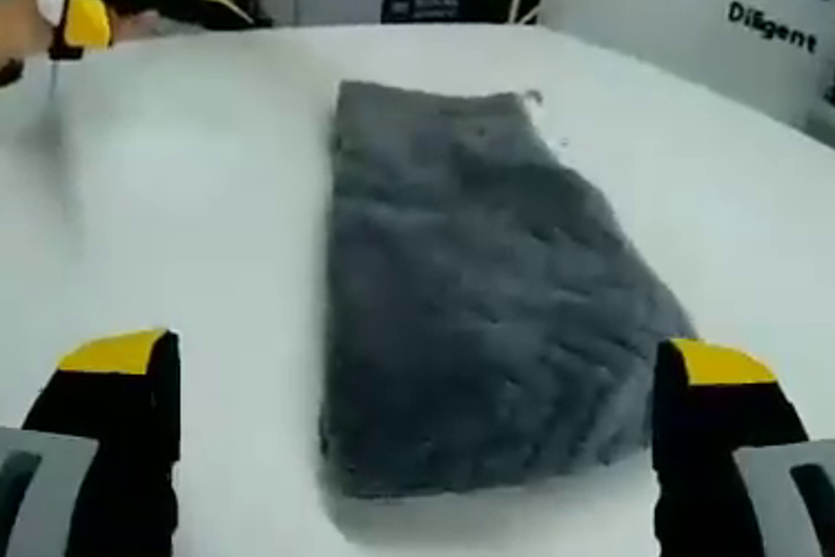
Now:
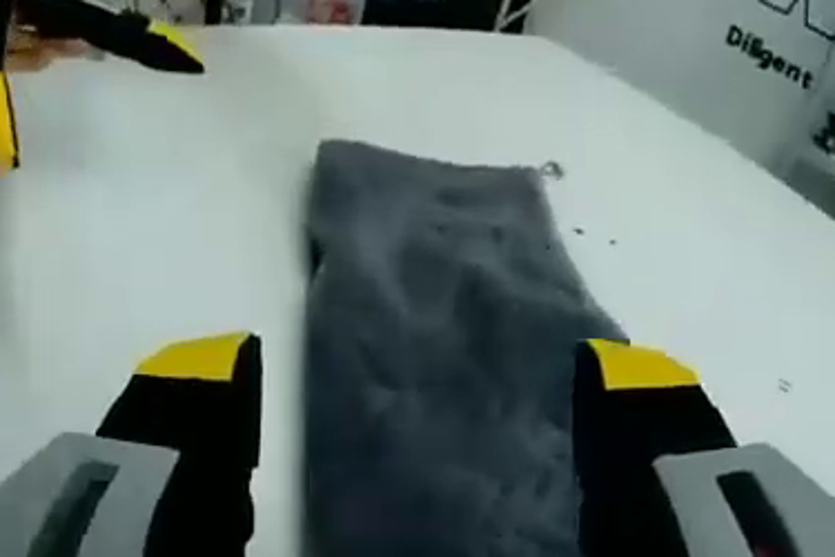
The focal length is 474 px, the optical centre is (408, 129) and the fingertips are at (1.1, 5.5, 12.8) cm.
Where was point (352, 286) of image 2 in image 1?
[367, 180]
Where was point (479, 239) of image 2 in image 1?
[470, 139]
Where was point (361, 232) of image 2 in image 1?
[373, 135]
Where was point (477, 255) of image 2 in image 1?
[474, 156]
